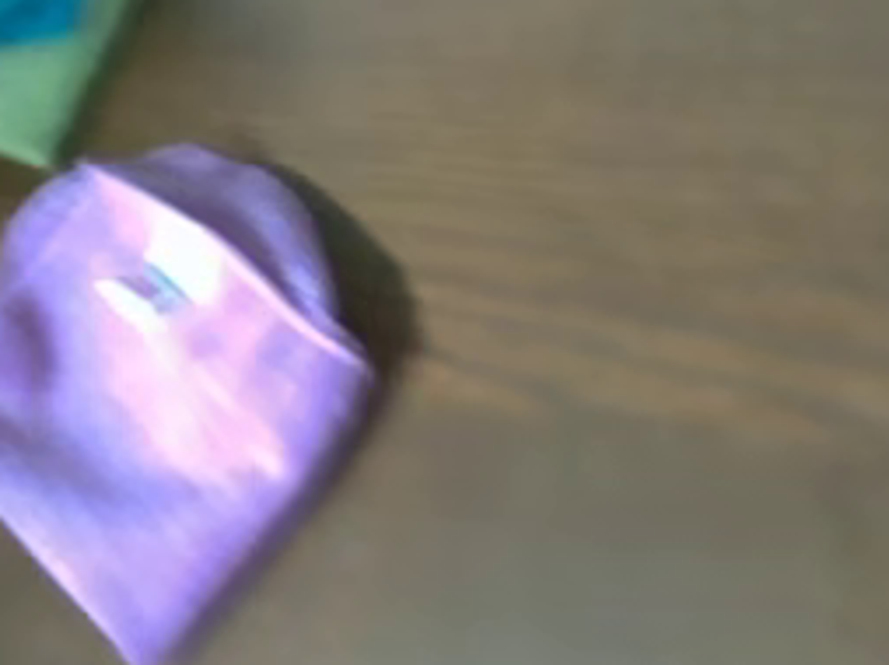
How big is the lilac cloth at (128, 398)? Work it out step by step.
Actual size ~ 14.3 cm
Endpoints: (15, 532), (295, 205)
Apparent size = sqrt((295 - 15)**2 + (532 - 205)**2) = 430 px
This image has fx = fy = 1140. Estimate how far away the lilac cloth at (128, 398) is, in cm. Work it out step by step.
Depth = focal length * actual size / apparent size = 1140 * 14.3 / 430 = 37.9 cm
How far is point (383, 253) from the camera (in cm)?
41.2
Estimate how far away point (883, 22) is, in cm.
38.6
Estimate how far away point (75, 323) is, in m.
0.393
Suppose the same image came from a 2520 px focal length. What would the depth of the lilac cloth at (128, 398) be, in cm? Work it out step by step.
Depth = focal length * actual size / apparent size = 2520 * 14.3 / 430 = 83.8 cm
